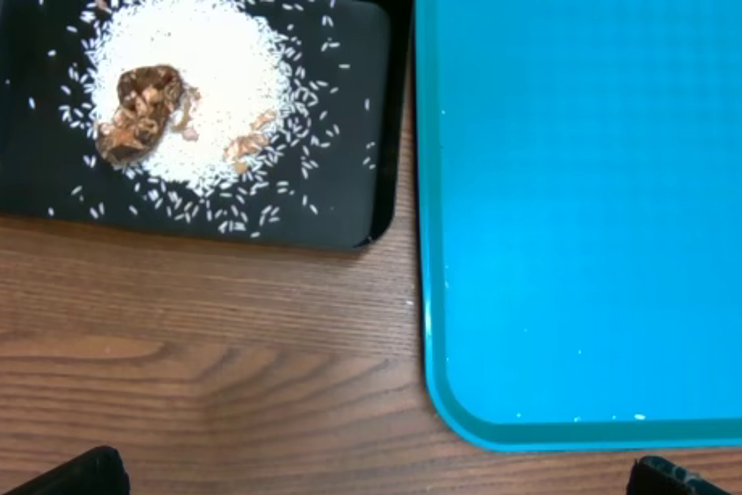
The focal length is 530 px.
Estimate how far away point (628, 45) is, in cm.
35.5
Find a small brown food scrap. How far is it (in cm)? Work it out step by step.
Position in the image: (149, 87)
Opposite edges: (113, 163), (162, 65)
Apparent size = √((162 − 113)² + (163 − 65)²) = 110 px
Actual size ≈ 6.3 cm
Depth = focal length × actual size / apparent size = 530 × 6.3 / 110 = 30.4 cm
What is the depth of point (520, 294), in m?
0.332
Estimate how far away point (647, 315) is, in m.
0.336
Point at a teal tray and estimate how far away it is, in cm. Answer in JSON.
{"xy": [655, 247], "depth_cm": 34.2}
